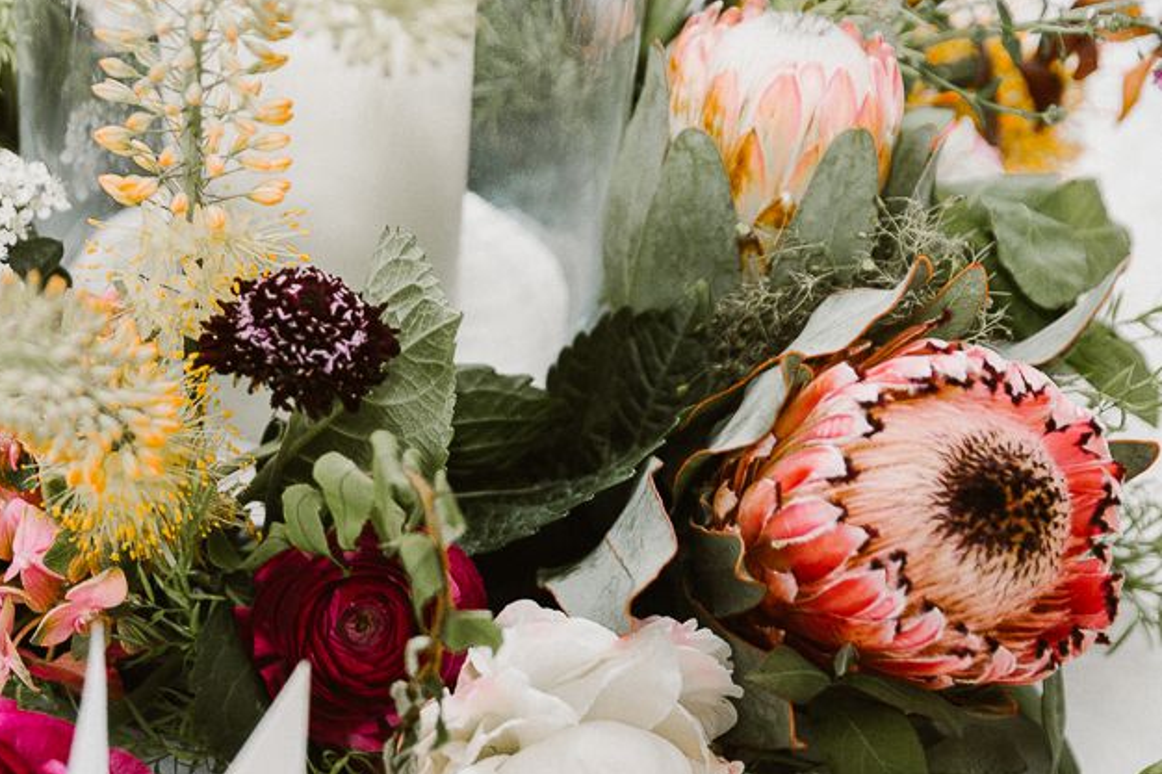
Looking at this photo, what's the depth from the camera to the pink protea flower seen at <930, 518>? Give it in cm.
68.4 cm
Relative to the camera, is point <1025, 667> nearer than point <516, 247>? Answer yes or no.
Yes
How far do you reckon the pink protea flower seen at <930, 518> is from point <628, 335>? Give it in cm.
12.9 cm
